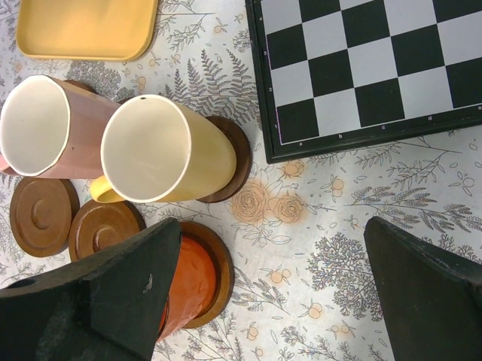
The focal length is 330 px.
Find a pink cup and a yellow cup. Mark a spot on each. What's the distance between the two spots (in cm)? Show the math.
Pink cup: pixel (54, 116), depth ≈ 28.5 cm
Yellow cup: pixel (168, 154), depth ≈ 28.2 cm
Difference in the image plane ≈ 10.8 cm
Depth difference = 28.5 − 28.2 = 0.3 cm
Straight-line distance = √(difference in the image plane² + depth difference²) = √(10.8² + 0.3²) = 10.8 cm
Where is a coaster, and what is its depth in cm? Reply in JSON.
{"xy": [108, 222], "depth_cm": 37.3}
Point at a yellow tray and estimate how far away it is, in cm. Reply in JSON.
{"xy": [68, 29], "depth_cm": 41.5}
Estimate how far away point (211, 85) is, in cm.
34.7
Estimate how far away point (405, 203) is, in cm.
27.9
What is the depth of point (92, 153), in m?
0.275
